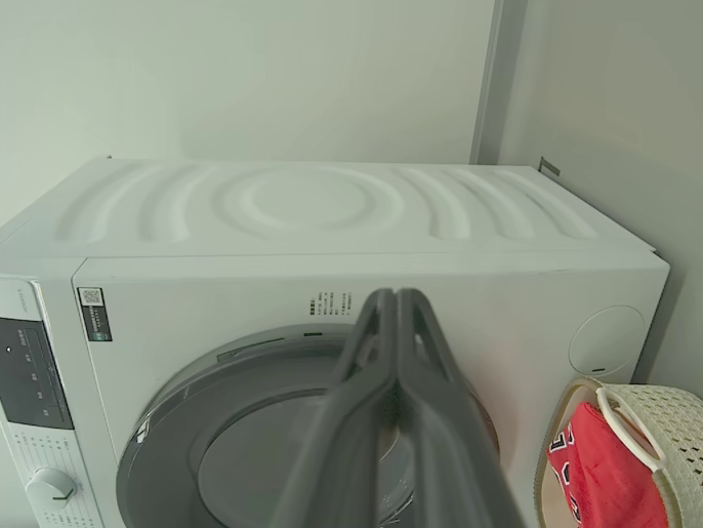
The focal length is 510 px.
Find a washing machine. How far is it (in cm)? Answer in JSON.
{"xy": [162, 293], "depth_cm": 54.0}
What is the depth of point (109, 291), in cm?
53.3
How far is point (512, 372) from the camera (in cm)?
61.3
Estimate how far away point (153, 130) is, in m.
1.038
